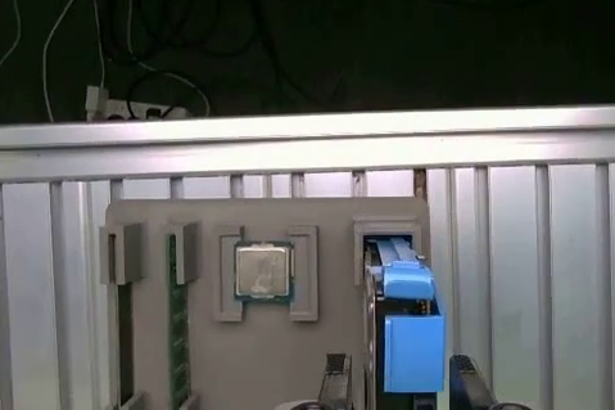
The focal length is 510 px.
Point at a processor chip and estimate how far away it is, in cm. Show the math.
Position in the image: (262, 262)
Edges: (235, 271), (290, 271)
Size in the image = 290 - 235 = 55 px
Actual size ≈ 3.4 cm
Distance = focal length × actual size / size in the image = 510 × 3.4 / 55 = 31.5 cm
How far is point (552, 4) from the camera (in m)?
1.17
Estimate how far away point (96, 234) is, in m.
0.33
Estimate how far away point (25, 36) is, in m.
1.18
